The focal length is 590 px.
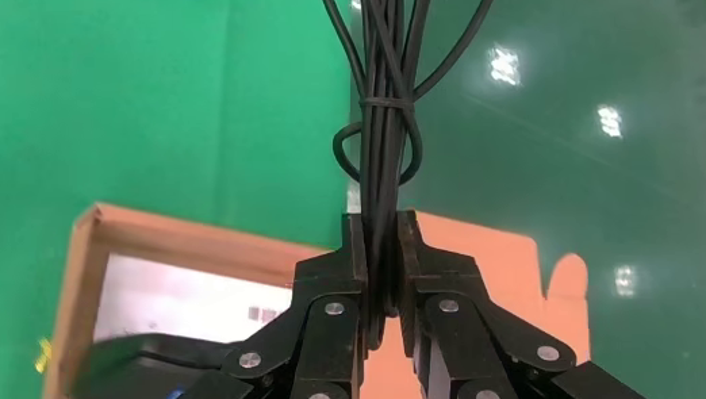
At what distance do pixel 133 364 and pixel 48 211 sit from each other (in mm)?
101

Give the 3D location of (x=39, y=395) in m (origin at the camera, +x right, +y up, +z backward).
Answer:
(-0.165, -0.103, -0.301)

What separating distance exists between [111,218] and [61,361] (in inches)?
3.09

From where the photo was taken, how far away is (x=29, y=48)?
0.339 m

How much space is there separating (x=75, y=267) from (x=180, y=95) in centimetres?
14.3

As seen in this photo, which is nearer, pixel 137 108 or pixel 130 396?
pixel 130 396

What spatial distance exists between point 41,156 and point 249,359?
282mm

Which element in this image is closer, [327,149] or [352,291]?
[352,291]

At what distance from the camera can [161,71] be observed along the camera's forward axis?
39.1cm

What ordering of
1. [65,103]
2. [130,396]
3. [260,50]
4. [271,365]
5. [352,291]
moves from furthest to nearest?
[260,50] > [65,103] > [130,396] > [352,291] > [271,365]

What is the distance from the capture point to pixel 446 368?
3.78 inches

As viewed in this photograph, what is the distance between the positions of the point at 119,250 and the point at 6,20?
0.476 feet

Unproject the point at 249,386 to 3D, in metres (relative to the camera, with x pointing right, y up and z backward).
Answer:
(-0.017, -0.030, -0.094)

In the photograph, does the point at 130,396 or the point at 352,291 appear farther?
the point at 130,396

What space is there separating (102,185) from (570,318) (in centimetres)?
39.1

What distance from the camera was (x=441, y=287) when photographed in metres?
0.123

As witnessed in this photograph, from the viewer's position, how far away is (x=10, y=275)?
0.999 feet

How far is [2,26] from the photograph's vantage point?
332mm

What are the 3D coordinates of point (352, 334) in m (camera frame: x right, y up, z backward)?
(0.000, -0.025, -0.106)

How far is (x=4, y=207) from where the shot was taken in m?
0.311

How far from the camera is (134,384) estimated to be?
295mm

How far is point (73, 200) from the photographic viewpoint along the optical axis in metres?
0.335

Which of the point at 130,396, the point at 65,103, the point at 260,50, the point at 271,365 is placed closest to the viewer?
the point at 271,365
